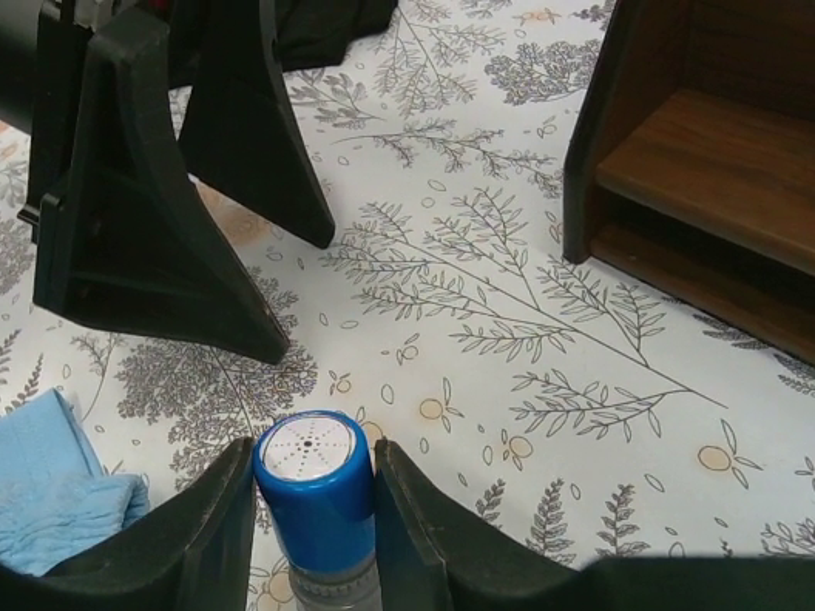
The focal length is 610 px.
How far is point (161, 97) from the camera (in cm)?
15.3
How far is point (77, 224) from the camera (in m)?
0.174
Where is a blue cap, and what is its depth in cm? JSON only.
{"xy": [312, 469], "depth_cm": 13.3}
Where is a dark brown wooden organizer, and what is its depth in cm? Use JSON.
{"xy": [689, 165], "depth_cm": 18.6}
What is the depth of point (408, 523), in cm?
9.4
